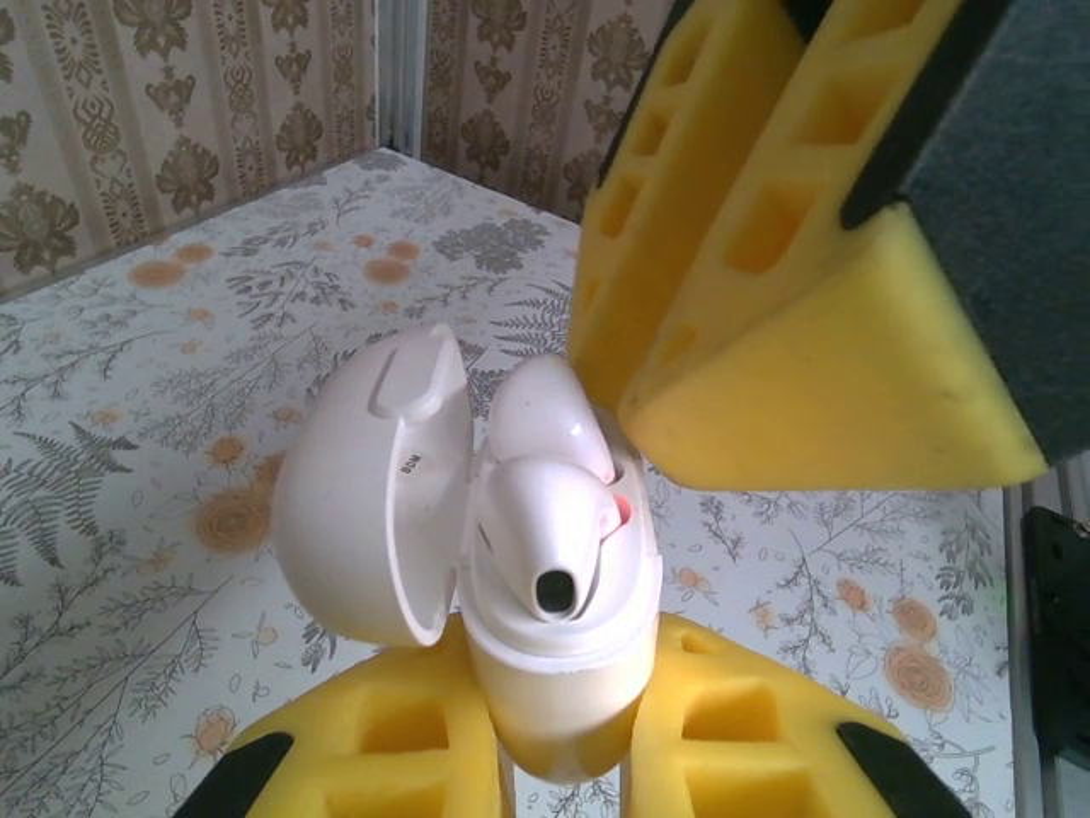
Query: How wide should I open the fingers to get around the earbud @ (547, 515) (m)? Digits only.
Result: 0.013
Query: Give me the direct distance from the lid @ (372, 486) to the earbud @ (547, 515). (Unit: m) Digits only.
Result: 0.016
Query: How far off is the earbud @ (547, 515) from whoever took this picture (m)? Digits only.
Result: 0.060
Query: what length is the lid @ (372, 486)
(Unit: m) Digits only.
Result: 0.032
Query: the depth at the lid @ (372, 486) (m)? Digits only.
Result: 0.056
